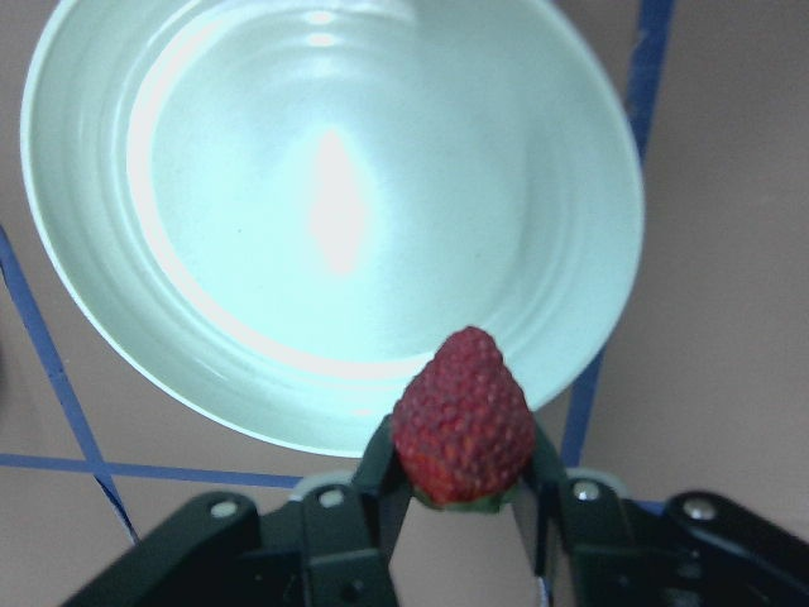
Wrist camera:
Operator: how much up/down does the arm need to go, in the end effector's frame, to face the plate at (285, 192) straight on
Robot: Should be 2.6 in up.
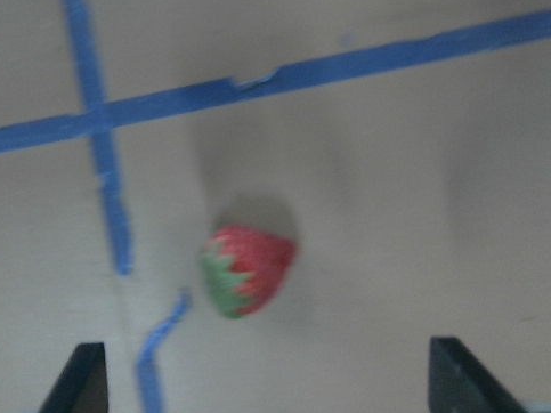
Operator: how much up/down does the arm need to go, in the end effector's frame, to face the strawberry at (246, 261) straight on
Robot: Should be 0.8 in up.
